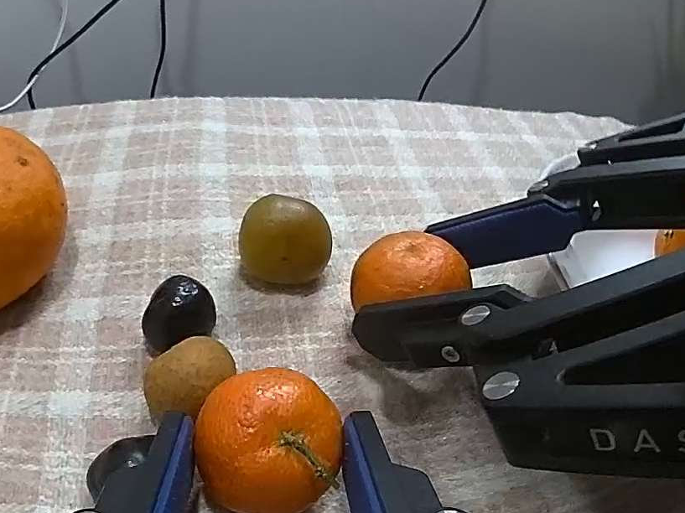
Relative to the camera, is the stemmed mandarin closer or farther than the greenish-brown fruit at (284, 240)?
closer

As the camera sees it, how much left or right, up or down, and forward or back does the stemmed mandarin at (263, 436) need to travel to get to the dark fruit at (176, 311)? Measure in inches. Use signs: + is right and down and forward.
(-1.0, -1.0, 1.7)

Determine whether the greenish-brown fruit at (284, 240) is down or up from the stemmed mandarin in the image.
up

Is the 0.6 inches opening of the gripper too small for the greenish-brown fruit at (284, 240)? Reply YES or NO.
YES

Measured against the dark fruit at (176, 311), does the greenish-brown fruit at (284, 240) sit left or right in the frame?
right

